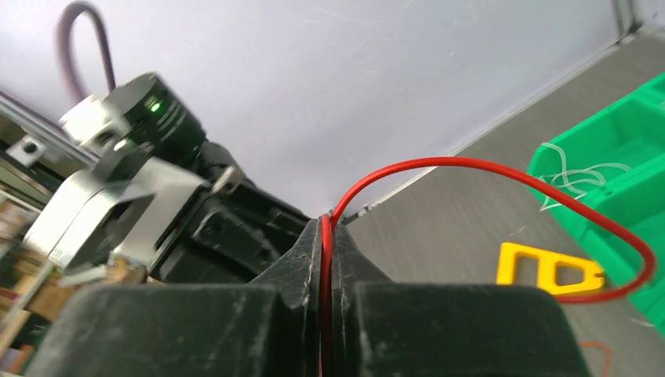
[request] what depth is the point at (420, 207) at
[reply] 70.3 centimeters
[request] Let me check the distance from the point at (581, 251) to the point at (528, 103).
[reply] 40.8 centimeters
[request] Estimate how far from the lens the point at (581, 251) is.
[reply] 45.8 centimeters
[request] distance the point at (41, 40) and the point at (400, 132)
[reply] 70.6 centimeters
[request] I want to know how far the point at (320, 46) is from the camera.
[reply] 64.9 centimeters
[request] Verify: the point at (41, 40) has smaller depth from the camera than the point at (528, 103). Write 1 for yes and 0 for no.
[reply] 1
